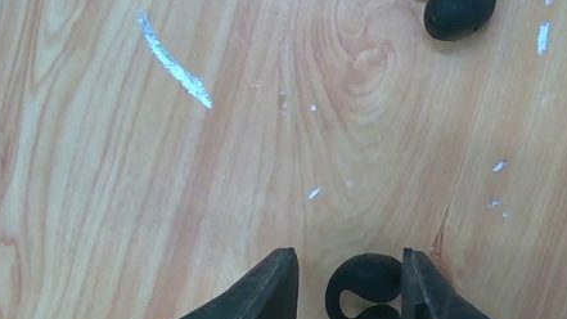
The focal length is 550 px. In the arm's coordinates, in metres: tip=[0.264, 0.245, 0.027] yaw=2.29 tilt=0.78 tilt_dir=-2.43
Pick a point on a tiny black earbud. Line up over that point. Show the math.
Tiny black earbud: at (462, 5)
Going straight down, the gripper lands at: (343, 258)
Gap right in the image ~ 0.032 m
Gap up in the image ~ 0.069 m
Image right, in the arm's axes = (cos(yaw), sin(yaw)) = (cos(2.29), sin(2.29)) = (-0.659, 0.752)
Image up, in the arm's axes = (-sin(yaw), cos(yaw)) = (-0.752, -0.659)
Move = gap right * image right + gap up * image up = 0.032 * (-0.659, 0.752) + 0.069 * (-0.752, -0.659) = (-0.073, -0.021) m
New position = tip + move = (0.264, 0.245) + (-0.073, -0.021) = (0.191, 0.224) m
Distance to move = sqrt((-0.073)**2 + (-0.021)**2) = 0.076 m
Lined up to begin with (within 0.02 m)? 0.076 >= 0.02, so no
